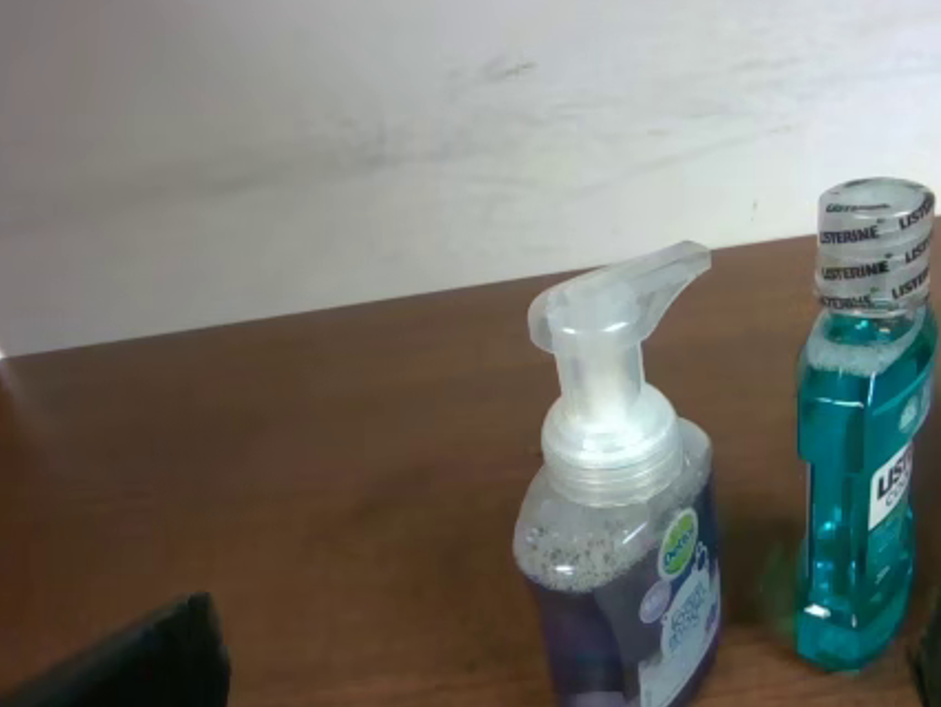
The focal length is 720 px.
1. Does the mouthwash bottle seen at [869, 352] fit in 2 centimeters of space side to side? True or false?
false
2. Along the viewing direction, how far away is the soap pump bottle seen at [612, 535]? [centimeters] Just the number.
20.1
